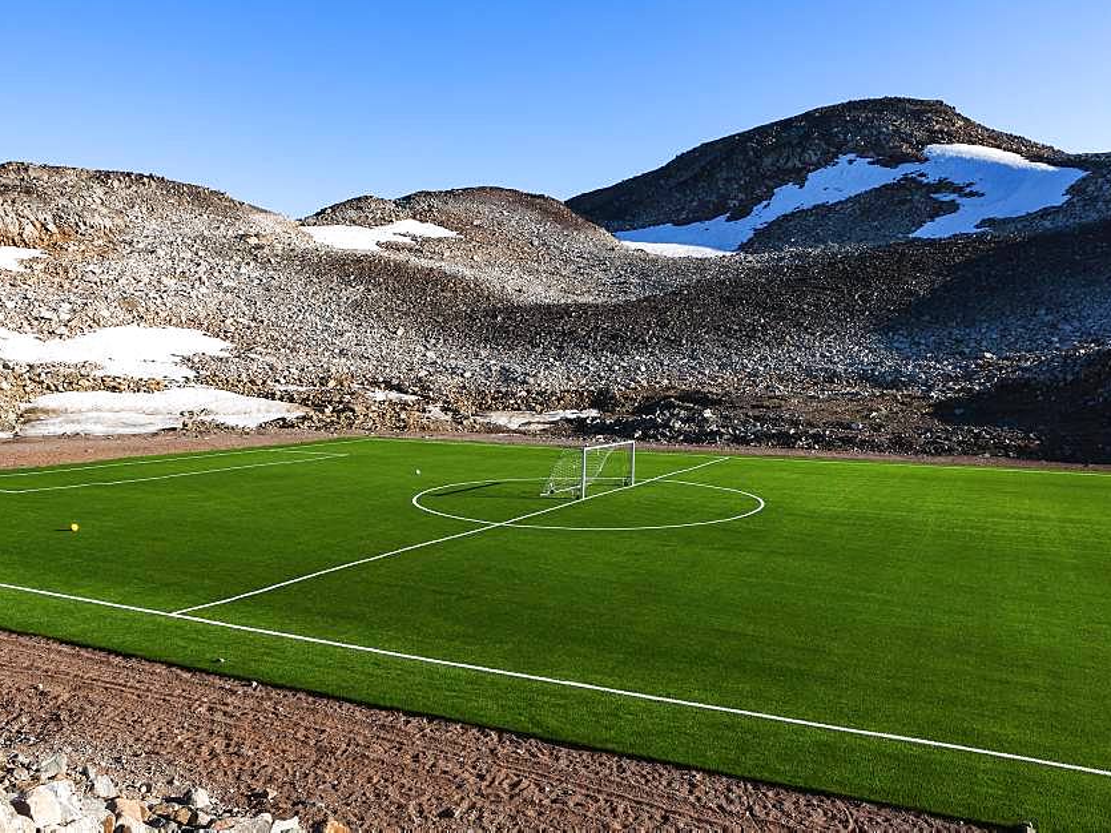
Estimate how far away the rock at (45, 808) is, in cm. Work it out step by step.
Edge pixels: (36, 786), (55, 826)
Actual size ≈ 25.2 cm
Apparent size = √((55 − 36)² + (826 − 786)²) = 44 px
Focal length ≈ 900 px
Depth = focal length × actual size ÷ apparent size = 900 × 25.2 ÷ 44 = 515.5 cm
